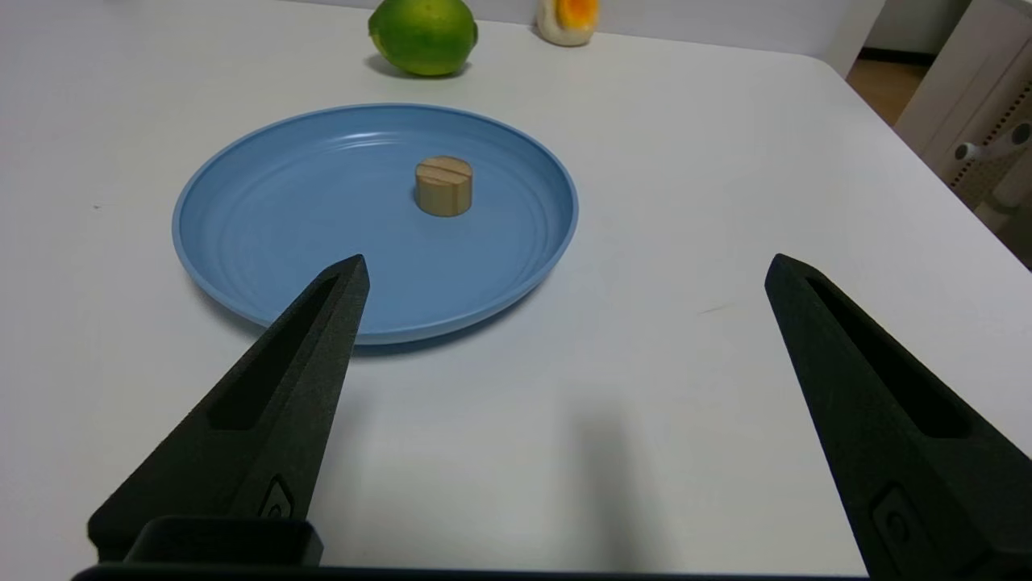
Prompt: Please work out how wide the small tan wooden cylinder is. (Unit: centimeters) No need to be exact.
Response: 3 centimeters

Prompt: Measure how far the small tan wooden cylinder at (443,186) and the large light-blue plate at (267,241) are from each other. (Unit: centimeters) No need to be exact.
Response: 9 centimeters

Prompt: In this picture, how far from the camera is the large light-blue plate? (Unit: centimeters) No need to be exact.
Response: 27 centimeters

